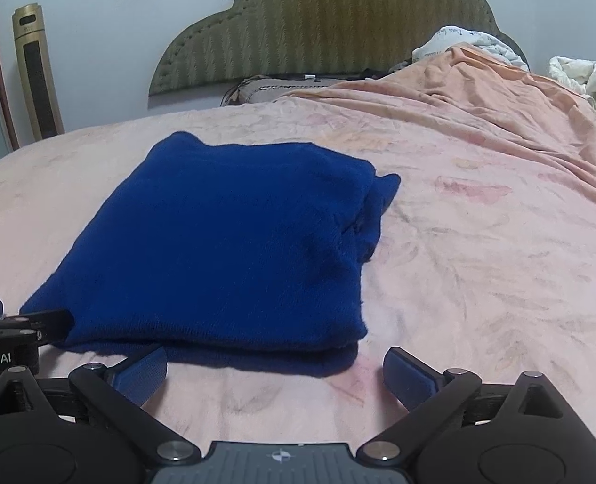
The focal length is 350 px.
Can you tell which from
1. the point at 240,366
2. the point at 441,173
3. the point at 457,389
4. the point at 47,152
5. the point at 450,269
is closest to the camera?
the point at 457,389

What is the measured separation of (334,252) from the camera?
7.68 inches

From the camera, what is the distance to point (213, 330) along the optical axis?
158 millimetres

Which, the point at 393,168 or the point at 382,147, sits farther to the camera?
the point at 382,147

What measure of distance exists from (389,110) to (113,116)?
4.553ft

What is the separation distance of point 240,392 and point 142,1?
66.31 inches

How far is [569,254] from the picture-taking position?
0.733 feet

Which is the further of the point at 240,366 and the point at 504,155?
the point at 504,155

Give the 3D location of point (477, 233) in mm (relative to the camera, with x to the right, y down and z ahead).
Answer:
(144, -9, 253)

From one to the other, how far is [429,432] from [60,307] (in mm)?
201

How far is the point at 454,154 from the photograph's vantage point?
394 mm

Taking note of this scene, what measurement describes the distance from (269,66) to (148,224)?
1.452 m

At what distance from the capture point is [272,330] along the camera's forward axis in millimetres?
160

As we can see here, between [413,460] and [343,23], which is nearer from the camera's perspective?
[413,460]

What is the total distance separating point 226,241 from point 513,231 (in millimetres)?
230

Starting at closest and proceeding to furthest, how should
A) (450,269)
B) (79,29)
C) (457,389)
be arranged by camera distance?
(457,389)
(450,269)
(79,29)

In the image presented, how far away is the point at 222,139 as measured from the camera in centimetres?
48.8

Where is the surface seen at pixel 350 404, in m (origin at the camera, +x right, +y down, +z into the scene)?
(0.024, 0.072, 0.143)

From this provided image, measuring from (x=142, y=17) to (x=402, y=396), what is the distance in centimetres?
170.2

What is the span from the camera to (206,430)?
132mm

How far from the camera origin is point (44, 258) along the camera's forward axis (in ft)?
0.824

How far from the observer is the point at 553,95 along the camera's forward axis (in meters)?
0.518

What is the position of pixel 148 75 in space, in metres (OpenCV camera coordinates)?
(-0.671, -0.775, 1.359)
